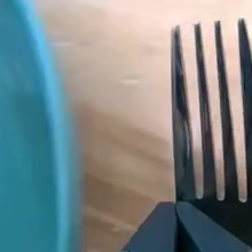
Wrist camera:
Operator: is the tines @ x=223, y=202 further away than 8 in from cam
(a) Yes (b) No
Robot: (b) No
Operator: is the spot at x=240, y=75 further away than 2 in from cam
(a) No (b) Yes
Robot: (b) Yes
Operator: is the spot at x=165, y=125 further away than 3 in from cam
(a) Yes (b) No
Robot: (a) Yes
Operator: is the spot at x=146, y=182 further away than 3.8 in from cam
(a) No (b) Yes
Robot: (b) Yes
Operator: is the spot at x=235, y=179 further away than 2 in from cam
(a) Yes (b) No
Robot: (a) Yes
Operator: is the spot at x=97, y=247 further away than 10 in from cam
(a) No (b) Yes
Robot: (a) No
